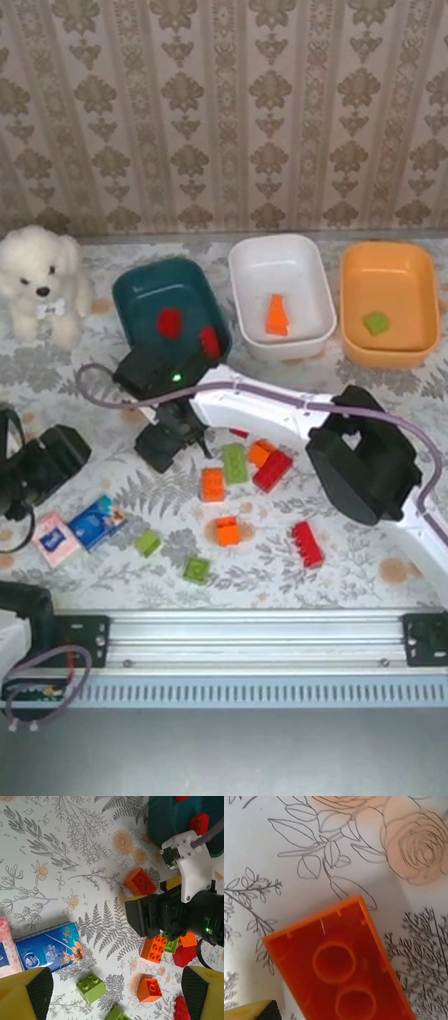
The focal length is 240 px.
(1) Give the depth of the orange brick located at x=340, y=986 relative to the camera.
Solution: 0.077 m.
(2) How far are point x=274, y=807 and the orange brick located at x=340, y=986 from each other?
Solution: 0.066 m.
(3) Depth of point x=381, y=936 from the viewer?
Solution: 0.093 m.
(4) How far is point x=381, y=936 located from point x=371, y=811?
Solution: 0.047 m.
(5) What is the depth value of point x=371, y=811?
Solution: 0.088 m.
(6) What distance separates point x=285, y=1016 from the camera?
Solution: 0.100 m.
